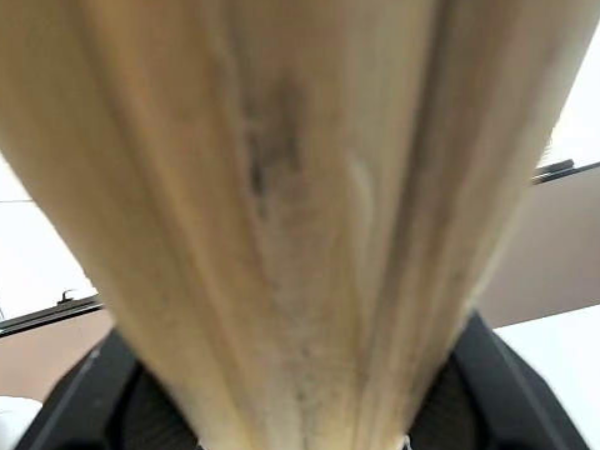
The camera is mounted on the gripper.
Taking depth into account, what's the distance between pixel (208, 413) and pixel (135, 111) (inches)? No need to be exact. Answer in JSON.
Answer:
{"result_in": 2}
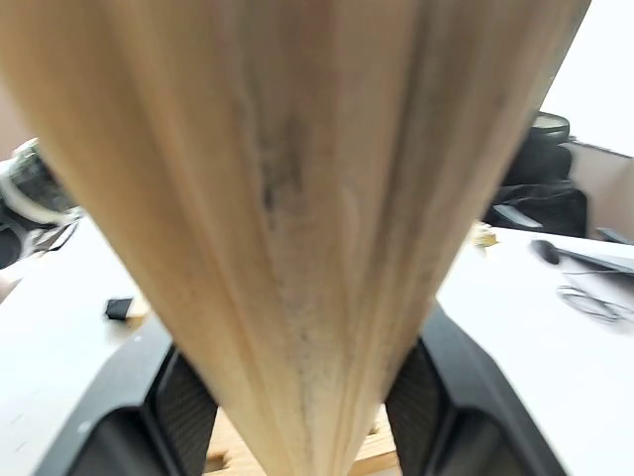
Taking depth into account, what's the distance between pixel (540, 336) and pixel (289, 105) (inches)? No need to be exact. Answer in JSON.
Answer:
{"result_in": 23}
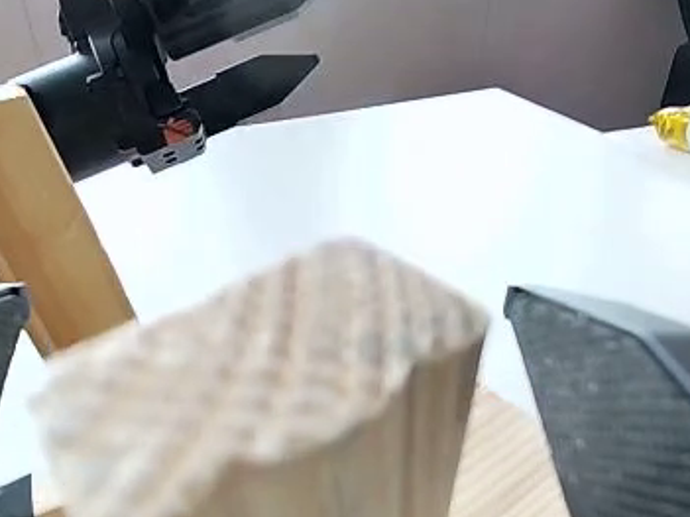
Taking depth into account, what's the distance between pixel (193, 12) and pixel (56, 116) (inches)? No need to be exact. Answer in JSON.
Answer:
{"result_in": 3}
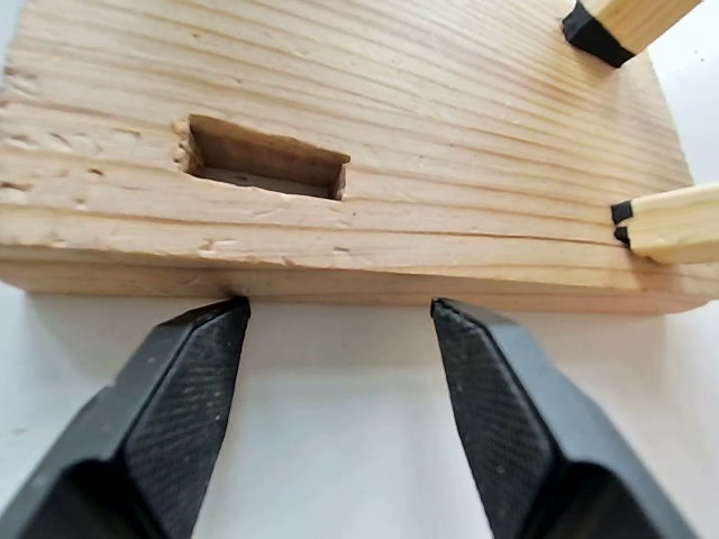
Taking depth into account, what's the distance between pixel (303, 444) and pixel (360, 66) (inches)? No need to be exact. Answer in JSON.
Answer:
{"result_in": 4}
